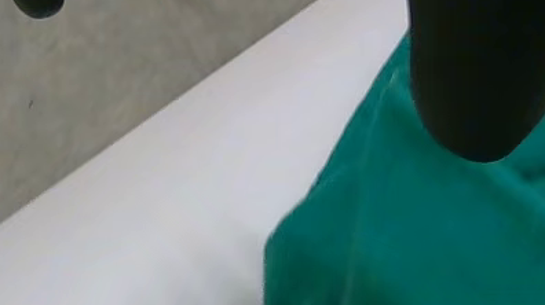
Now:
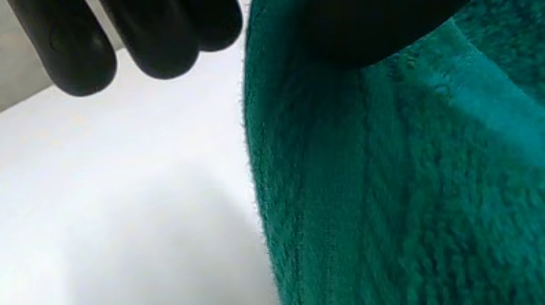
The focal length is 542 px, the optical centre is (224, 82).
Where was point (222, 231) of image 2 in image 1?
out of view
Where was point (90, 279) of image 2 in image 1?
out of view
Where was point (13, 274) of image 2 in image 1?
out of view
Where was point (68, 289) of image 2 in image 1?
out of view
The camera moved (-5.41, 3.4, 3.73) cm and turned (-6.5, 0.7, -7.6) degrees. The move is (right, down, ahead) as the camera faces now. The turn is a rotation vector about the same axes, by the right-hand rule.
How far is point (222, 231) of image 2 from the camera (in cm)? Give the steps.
Same point in image 1: out of view, so can't triangulate
Depth by eye: about 28.2 cm
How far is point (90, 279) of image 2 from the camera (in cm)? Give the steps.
Same point in image 1: out of view, so can't triangulate
Depth by eye: about 28.7 cm
